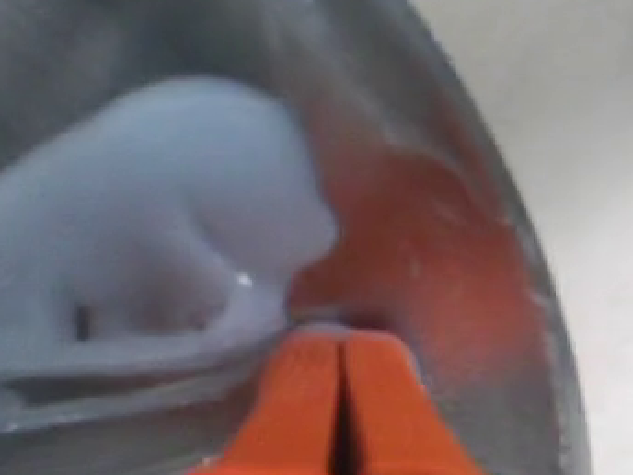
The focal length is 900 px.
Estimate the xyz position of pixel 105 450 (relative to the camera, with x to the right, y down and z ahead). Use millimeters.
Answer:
(-28, 28, 122)

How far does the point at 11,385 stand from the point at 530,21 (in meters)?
0.082

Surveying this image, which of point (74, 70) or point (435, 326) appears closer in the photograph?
point (74, 70)

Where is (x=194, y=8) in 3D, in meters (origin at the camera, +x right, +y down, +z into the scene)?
(-0.014, -0.027, 0.104)

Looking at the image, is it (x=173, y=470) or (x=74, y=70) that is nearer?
(x=74, y=70)

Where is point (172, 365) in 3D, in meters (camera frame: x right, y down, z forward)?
(-0.019, 0.017, 0.120)

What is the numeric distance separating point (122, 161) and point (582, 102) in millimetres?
63

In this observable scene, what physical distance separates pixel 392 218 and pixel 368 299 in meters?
0.012

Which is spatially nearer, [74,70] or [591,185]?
[74,70]

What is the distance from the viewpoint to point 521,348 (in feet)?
0.426

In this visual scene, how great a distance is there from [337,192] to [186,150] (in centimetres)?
2.0

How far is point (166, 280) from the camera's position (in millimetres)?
117

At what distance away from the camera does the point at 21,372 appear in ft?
0.384

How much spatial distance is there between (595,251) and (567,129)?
20mm

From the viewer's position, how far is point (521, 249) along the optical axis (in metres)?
0.125

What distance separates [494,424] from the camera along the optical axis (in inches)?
5.25

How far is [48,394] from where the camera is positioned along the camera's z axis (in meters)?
0.119

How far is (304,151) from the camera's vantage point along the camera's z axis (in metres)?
0.114

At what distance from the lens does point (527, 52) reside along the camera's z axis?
4.73 inches

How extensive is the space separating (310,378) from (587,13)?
0.203ft

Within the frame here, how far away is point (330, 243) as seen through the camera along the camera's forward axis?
0.391ft
